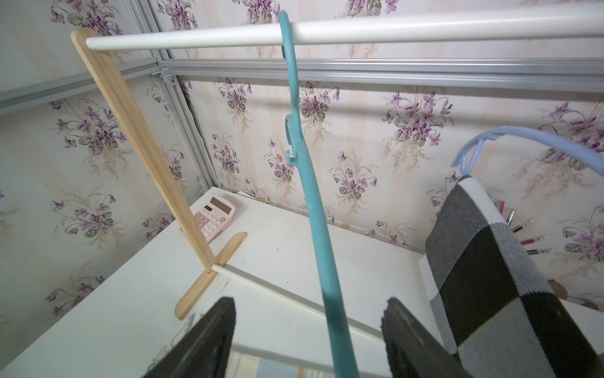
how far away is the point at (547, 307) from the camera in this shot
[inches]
6.7
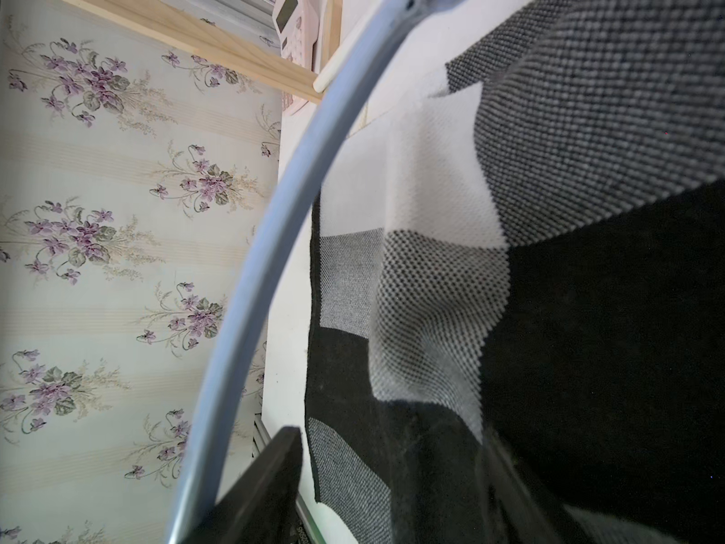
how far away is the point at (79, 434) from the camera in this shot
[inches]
19.6
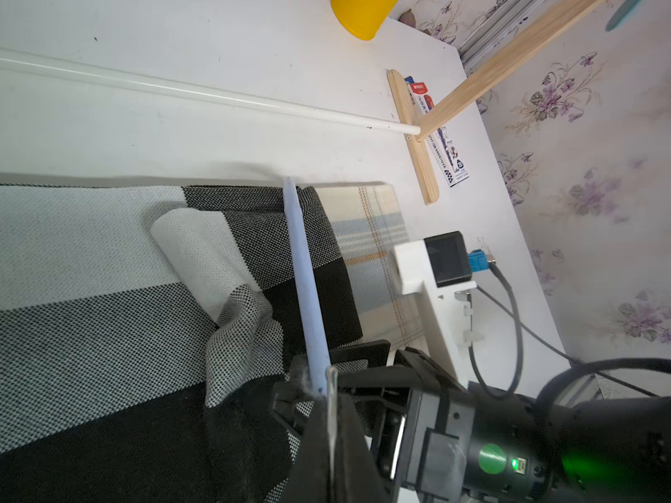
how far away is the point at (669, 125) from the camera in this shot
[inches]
18.8
